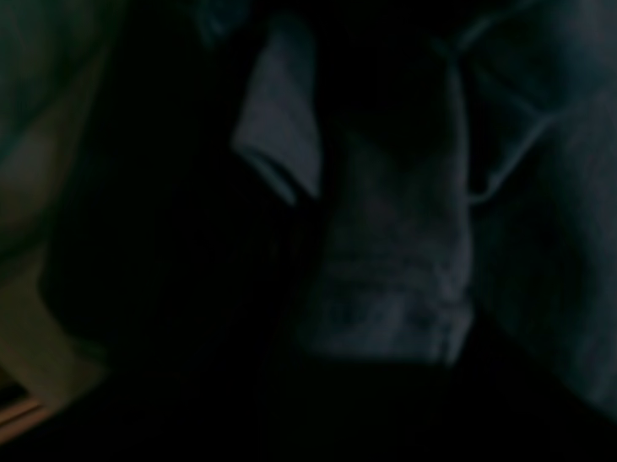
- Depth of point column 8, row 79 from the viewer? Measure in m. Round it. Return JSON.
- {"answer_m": 0.19}
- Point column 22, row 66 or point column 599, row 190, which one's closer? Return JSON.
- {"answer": "point column 599, row 190"}
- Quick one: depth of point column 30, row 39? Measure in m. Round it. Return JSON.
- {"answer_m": 0.19}
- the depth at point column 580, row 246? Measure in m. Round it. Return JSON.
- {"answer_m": 0.14}
